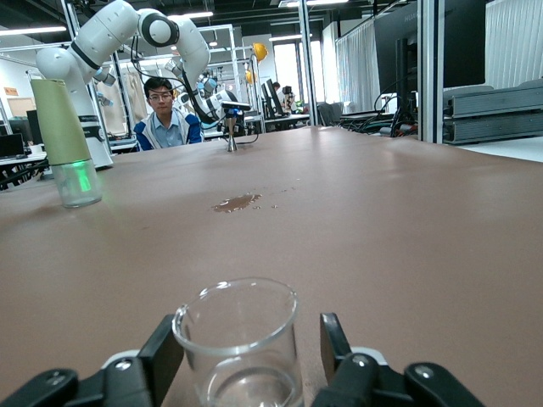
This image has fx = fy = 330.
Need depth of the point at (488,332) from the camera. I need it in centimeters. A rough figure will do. The point at (488,332) is at a depth of 18 cm.
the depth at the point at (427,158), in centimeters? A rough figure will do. From the lens, the point at (427,158) is about 65 cm away.
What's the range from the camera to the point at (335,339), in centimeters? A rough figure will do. From where the picture was taken, the point at (335,339) is about 13 cm away.
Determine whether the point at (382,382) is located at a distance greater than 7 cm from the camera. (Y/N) Y
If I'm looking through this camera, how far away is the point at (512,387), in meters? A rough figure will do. The camera sees the point at (512,387) at a depth of 0.15 m.
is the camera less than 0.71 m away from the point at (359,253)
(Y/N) Y
